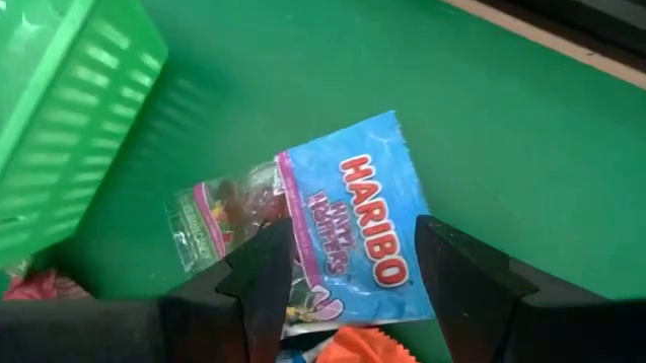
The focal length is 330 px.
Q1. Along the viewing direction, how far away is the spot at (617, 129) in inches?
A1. about 4.9 inches

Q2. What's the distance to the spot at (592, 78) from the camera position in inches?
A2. about 5.0 inches

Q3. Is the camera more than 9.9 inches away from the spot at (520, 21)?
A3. no

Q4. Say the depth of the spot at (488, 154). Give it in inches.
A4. about 5.0 inches

